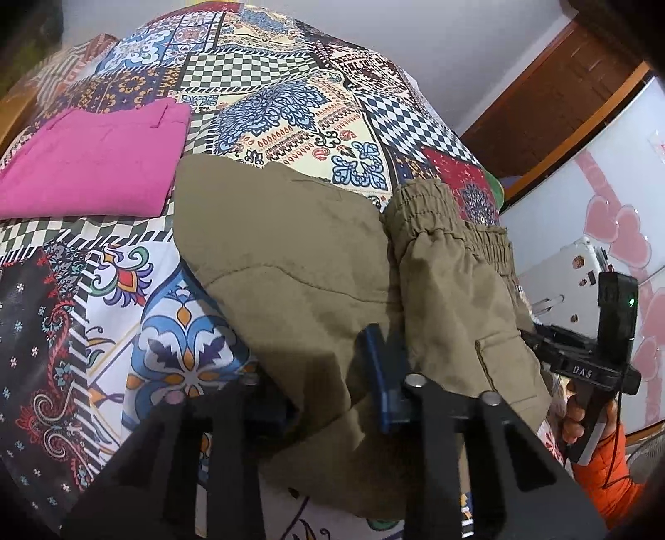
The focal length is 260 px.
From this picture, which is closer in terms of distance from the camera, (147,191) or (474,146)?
(147,191)

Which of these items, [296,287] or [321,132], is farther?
[321,132]

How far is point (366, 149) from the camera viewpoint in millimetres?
208

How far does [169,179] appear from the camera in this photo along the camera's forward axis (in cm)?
15.8

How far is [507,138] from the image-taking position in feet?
4.822

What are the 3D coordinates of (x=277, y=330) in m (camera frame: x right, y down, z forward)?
(-0.022, 0.024, 0.095)

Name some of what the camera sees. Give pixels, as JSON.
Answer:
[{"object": "pink garment", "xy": [92, 166]}]

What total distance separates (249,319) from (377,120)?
253 mm

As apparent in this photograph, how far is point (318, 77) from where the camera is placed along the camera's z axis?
234 millimetres

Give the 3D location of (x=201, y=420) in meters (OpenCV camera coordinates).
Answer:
(-0.040, 0.047, 0.060)

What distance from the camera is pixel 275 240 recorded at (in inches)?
4.58

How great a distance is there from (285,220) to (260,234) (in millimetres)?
16

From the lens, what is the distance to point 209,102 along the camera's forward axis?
0.812 ft

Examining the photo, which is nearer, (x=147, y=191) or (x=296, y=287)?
(x=296, y=287)

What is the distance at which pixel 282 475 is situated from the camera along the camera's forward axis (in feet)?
0.259

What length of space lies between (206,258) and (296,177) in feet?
0.275

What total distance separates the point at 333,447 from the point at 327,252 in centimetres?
9.1

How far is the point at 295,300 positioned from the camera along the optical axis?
0.106m
